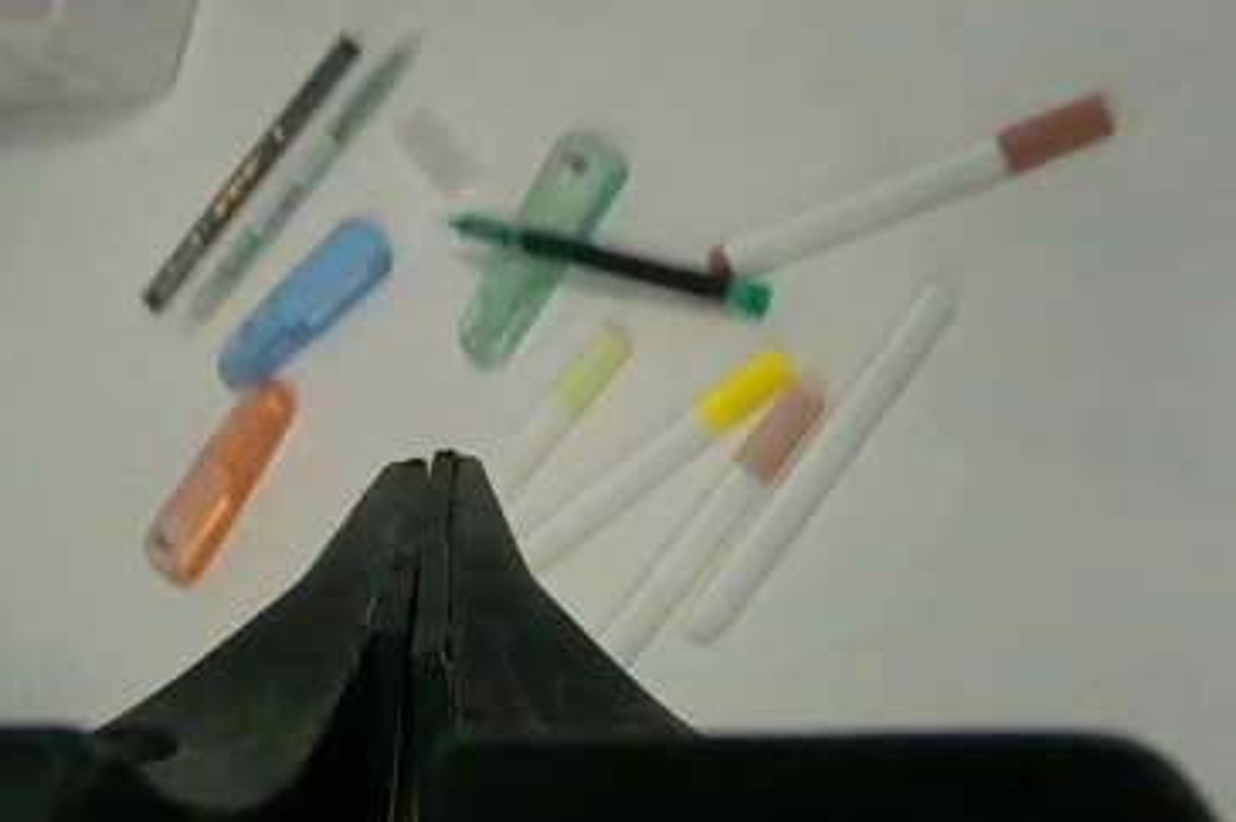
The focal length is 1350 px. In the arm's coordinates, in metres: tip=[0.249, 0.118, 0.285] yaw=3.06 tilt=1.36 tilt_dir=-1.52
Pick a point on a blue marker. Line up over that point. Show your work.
Blue marker: pixel (351, 263)
Going straight down, the gripper lands at: (1009, 742)
Offset right in the image ~ -0.201 m
Offset up in the image ~ 0.188 m
Image right, in the arm's axes = (cos(yaw), sin(yaw)) = (cos(3.06), sin(3.06)) = (-0.997, 0.082)
Image up, in the arm's axes = (-sin(yaw), cos(yaw)) = (-0.082, -0.997)
Move = offset right * image right + offset up * image up = -0.201 * (-0.997, 0.082) + 0.188 * (-0.082, -0.997) = (0.185, -0.204) m
Target = tip + move = (0.249, 0.118) + (0.185, -0.204) = (0.434, -0.086) m
Distance to move = sqrt(0.185**2 + (-0.204)**2) = 0.275 m
Already lined up (within 0.02 m)? 0.275 >= 0.02, so no
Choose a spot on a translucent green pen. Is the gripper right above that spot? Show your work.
Translucent green pen: pixel (252, 239)
Going straight down, the gripper lands at: (1009, 742)
Offset right in the image ~ -0.257 m
Offset up in the image ~ 0.218 m
Image right, in the arm's axes = (cos(yaw), sin(yaw)) = (cos(3.06), sin(3.06)) = (-0.997, 0.082)
Image up, in the arm's axes = (-sin(yaw), cos(yaw)) = (-0.082, -0.997)
Move = offset right * image right + offset up * image up = -0.257 * (-0.997, 0.082) + 0.218 * (-0.082, -0.997) = (0.238, -0.238) m
Target = tip + move = (0.249, 0.118) + (0.238, -0.238) = (0.487, -0.120) m
Distance to move = sqrt(0.238**2 + (-0.238)**2) = 0.337 m
Lined up (within 0.02 m)? 0.337 >= 0.02, so no
